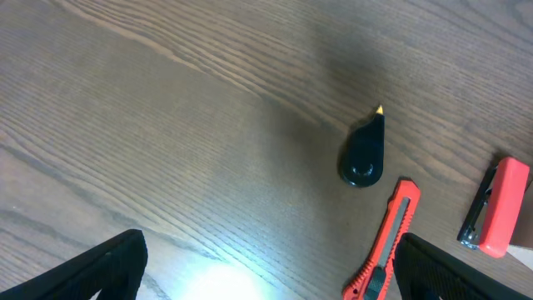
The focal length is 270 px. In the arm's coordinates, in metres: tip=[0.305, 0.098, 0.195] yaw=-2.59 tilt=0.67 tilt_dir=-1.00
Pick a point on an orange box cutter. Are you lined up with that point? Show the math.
Orange box cutter: at (369, 286)
Where the gripper would land if lowered straight down: (269, 221)
Offset right in the image ~ 0.102 m
Offset up in the image ~ -0.063 m
Image right, in the arm's axes = (cos(yaw), sin(yaw)) = (cos(-2.59), sin(-2.59)) = (-0.852, -0.524)
Image up, in the arm's axes = (-sin(yaw), cos(yaw)) = (0.524, -0.852)
Move = offset right * image right + offset up * image up = 0.102 * (-0.852, -0.524) + (-0.063) * (0.524, -0.852) = (-0.120, 0.000) m
Goal = tip + move = (0.305, 0.098) + (-0.120, 0.000) = (0.185, 0.098) m
Length of the move = sqrt((-0.120)**2 + 0.000**2) = 0.120 m
Lined up (within 0.02 m)? 0.120 >= 0.02, so no
